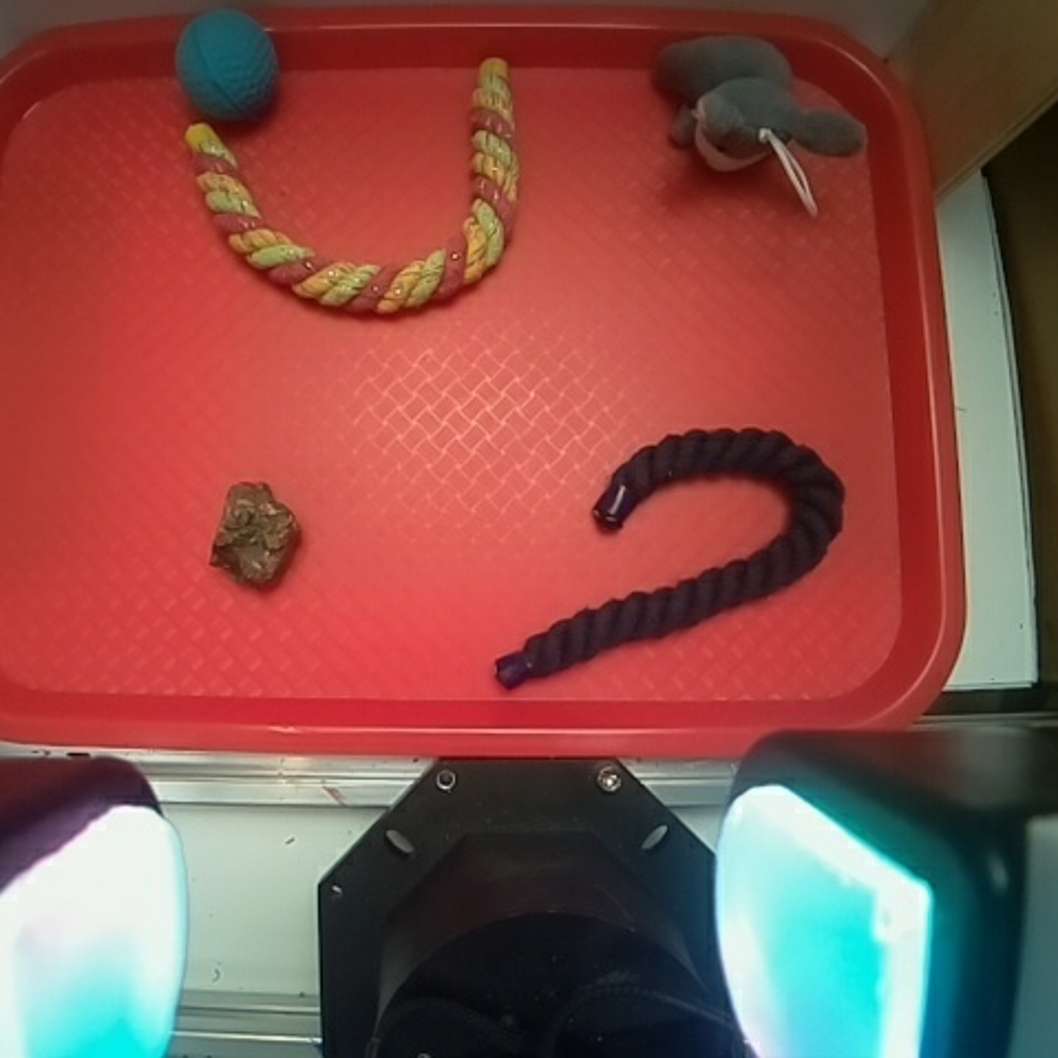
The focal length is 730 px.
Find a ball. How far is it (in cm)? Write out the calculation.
Location: (230, 60)
Edges: (177, 66), (279, 66)
Span in pixels = 279 - 177 = 102 px
Real span ≈ 4.2 cm
Distance = focal length × real span / span in pixels = 730 × 4.2 / 102 = 30.1 cm
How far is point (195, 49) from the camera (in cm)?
28.8
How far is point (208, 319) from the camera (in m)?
0.304
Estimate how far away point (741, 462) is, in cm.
28.6
